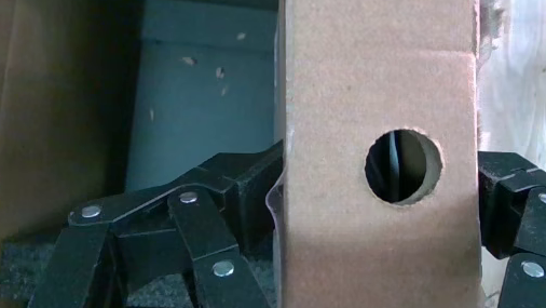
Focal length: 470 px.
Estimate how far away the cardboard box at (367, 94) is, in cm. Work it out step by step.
Real size ≈ 4.8 cm
Opposite edges: (284, 94), (474, 95)
Apparent size = sqrt((474 - 284)^2 + (95 - 94)^2) = 190 px
Depth = focal length * real size / apparent size = 470 * 4.8 / 190 = 11.9 cm
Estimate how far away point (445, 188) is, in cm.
11.9
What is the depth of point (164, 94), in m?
0.471
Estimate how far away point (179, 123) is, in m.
0.474
